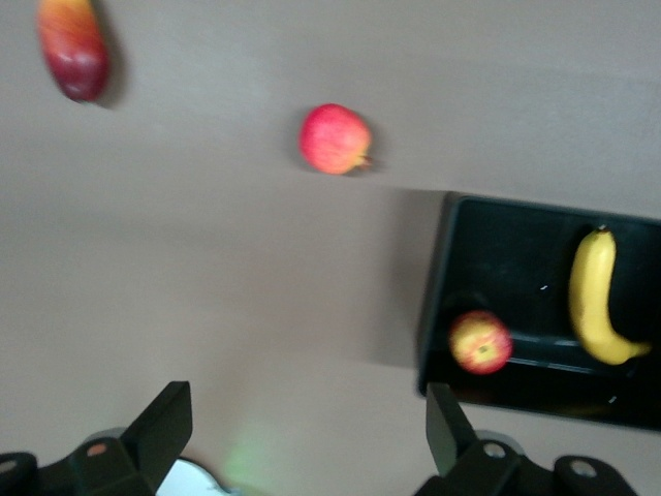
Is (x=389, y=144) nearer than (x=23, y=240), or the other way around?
(x=389, y=144)

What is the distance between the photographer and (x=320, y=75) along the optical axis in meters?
0.473

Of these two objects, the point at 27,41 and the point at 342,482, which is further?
the point at 342,482

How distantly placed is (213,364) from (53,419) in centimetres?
31.0

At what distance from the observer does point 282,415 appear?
0.618 metres

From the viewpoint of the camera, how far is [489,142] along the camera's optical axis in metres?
0.479

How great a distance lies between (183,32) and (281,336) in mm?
410

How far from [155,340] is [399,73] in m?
0.502

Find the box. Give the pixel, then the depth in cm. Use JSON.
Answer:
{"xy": [516, 269], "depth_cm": 51.9}

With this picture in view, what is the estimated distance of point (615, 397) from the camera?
505 millimetres

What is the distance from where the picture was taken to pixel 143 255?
56.0 centimetres

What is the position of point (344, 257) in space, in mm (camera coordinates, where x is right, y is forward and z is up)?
(14, 536, -7)

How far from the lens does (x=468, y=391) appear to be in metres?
0.487

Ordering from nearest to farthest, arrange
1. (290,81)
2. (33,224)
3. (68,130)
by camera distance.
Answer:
(290,81)
(68,130)
(33,224)

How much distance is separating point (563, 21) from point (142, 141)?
0.518m

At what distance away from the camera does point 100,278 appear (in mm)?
576

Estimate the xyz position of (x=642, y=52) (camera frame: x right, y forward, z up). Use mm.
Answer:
(341, 439, 221)

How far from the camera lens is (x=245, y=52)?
1.553ft
